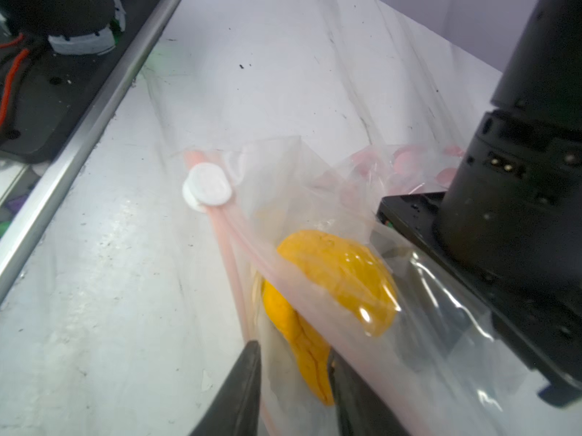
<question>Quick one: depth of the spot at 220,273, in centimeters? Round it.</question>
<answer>16 centimeters</answer>
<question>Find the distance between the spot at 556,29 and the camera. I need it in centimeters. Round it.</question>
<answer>7 centimeters</answer>
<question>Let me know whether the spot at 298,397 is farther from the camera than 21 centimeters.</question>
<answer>Nope</answer>
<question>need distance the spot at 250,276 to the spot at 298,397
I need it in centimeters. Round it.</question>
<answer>7 centimeters</answer>
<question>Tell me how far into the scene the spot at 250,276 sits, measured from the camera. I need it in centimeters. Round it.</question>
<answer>16 centimeters</answer>
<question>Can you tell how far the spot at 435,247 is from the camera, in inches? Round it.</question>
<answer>4 inches</answer>
